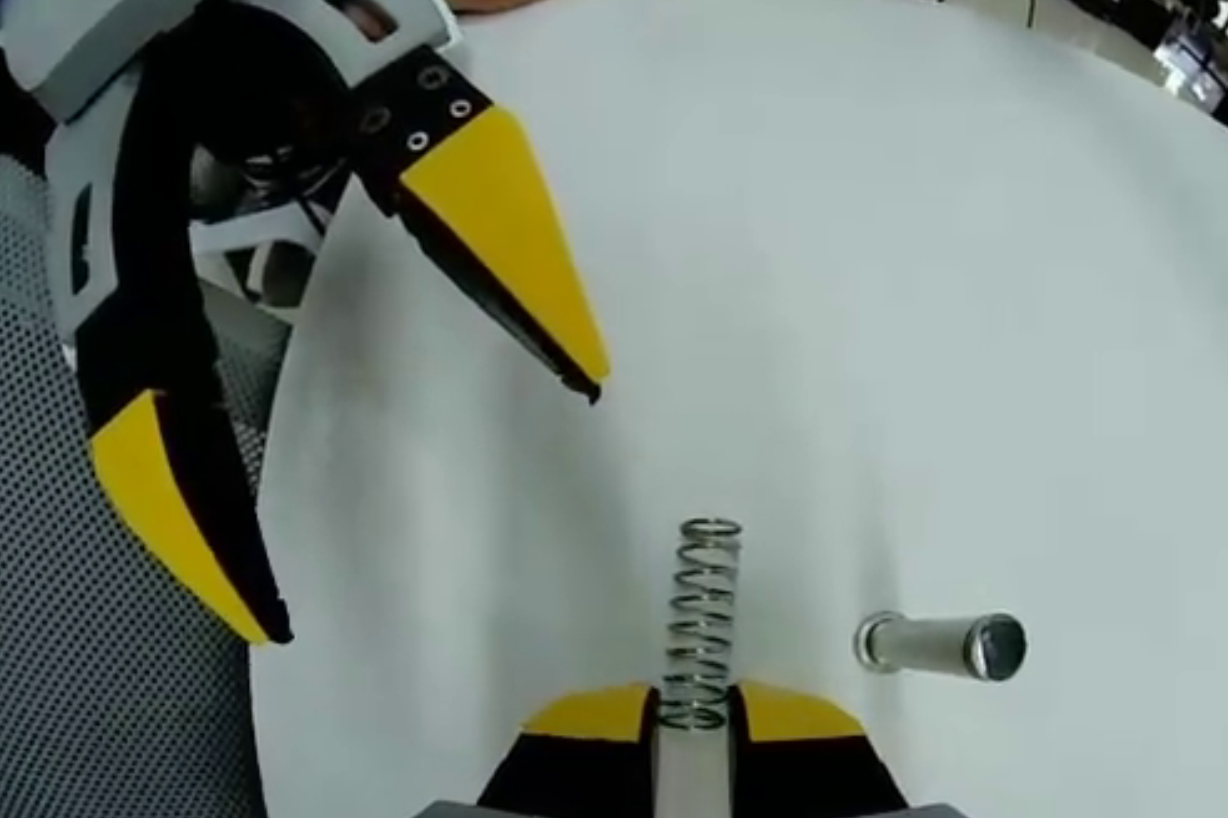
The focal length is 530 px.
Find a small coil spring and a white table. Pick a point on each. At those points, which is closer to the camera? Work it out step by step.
Small coil spring: at (705, 602), depth ≈ 12.3 cm
White table: at (1029, 317), depth ≈ 15.5 cm
Comparison: 12.3 < 15.5
Closer: small coil spring
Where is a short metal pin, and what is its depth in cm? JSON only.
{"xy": [942, 644], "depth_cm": 8.2}
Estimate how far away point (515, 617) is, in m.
0.13
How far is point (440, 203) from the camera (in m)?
0.07
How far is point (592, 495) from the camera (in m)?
0.14
